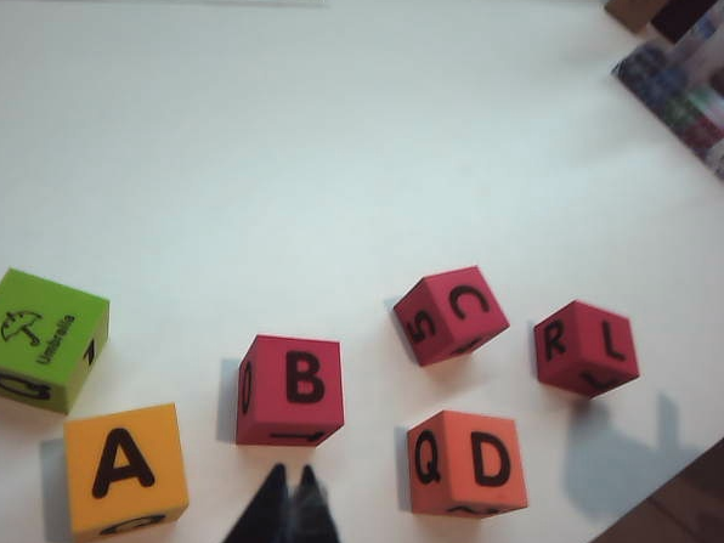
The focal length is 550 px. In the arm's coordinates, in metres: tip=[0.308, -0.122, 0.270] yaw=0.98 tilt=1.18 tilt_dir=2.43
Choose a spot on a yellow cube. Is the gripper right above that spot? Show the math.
Yellow cube: pixel (125, 471)
Going straight down, the gripper lands: below the image
Gap right in the image ~ -0.040 m
Gap up in the image ~ 0.051 m
Image right, in the arm's axes = (cos(yaw), sin(yaw)) = (cos(0.98), sin(0.98)) = (0.557, 0.830)
Image up, in the arm's axes = (-sin(yaw), cos(yaw)) = (-0.830, 0.557)
Move = gap right * image right + gap up * image up = -0.040 * (0.557, 0.830) + 0.051 * (-0.830, 0.557) = (-0.065, -0.005) m
Goal = tip + move = (0.308, -0.122) + (-0.065, -0.005) = (0.243, -0.127) m
Length of the move = sqrt((-0.065)**2 + (-0.005)**2) = 0.065 m
Lined up (within 0.02 m)? 0.065 >= 0.02, so no
